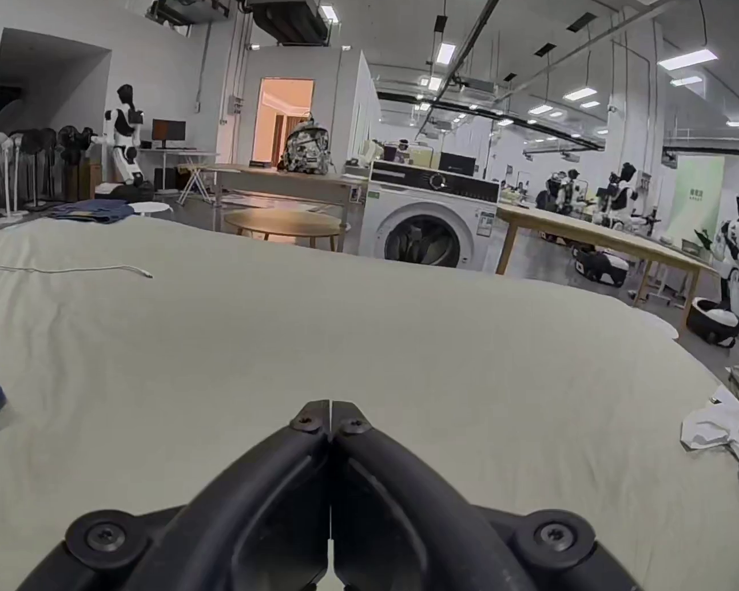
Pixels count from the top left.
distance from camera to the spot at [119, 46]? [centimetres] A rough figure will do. around 280cm
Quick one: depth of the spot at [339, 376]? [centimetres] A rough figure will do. around 41cm
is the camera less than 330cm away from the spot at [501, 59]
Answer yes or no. no
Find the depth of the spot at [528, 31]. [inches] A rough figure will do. around 228in
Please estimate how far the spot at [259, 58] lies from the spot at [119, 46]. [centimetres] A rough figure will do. around 296cm
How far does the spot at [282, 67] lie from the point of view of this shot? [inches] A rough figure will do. around 205in
